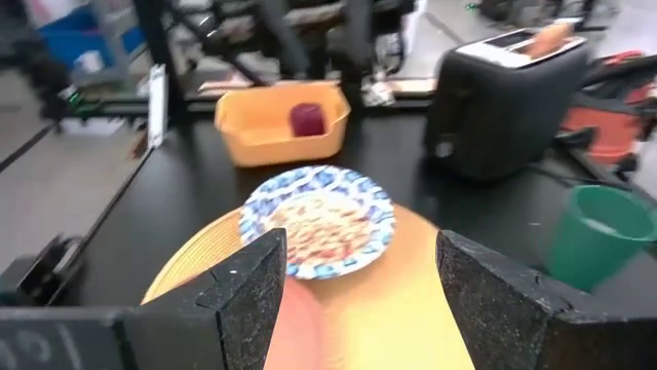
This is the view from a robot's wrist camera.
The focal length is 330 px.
What is the distance that the fingertips are from the dark red apple at <306, 113>, in inches? A rough figure will do. Return JSON.
Answer: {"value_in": 18}
To get the tool pointing straight at the yellow tray at <391, 324>, which way do I go and by how much, in inches? A rough figure will do. Return JSON. Use signs: + is right and up.
Answer: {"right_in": 2, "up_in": -8}
Please find the distance between the plate at <311, 179> and the gripper's fingertips. Measure in inches. A rough figure will do. Return JSON.
Answer: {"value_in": 14}
By how much, and which way, is the cup at <612, 207> off to the side of the gripper, in inches? A rough figure will do. Return JSON. Use signs: + is right.
Answer: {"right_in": 11}
How far does the hand need to go straight ahead to be even with the cup at <612, 207>, in inches? A rough figure will do. Return JSON.
Answer: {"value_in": 9}
